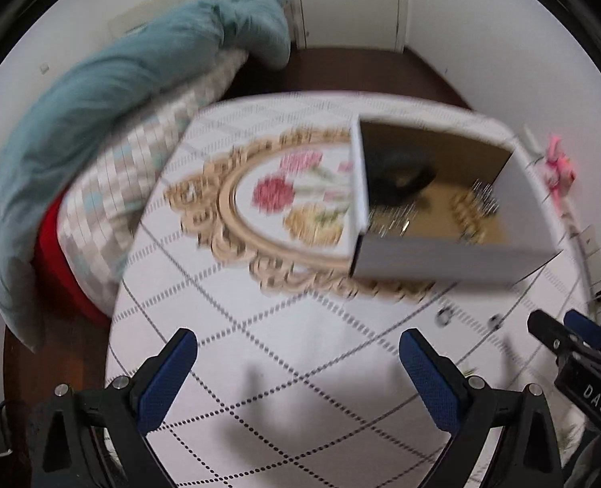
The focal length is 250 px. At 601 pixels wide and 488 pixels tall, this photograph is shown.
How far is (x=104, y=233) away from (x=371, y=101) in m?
0.42

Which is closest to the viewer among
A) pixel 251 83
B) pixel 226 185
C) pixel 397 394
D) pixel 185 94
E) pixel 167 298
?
pixel 397 394

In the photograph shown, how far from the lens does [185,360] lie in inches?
3.52

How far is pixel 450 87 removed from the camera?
109.9 cm

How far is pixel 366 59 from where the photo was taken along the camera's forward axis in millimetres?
1445

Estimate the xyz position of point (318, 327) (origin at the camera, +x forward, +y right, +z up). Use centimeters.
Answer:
(17.9, 1.4, -6.3)

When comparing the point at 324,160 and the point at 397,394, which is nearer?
the point at 397,394

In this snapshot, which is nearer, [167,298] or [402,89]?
[167,298]

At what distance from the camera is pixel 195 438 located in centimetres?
13.8

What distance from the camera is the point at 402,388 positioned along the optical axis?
0.492 feet

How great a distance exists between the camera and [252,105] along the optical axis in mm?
339

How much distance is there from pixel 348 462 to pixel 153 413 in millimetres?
151

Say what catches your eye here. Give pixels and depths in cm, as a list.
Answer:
- table (294, 395): 15.5 cm
- box (447, 262): 15.1 cm

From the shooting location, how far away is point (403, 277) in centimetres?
18.3

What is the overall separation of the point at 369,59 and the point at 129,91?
6.053ft

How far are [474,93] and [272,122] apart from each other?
130.2 cm

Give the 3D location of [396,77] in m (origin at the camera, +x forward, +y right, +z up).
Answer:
(1.269, 0.637, 1.113)

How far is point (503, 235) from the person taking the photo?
0.647 feet
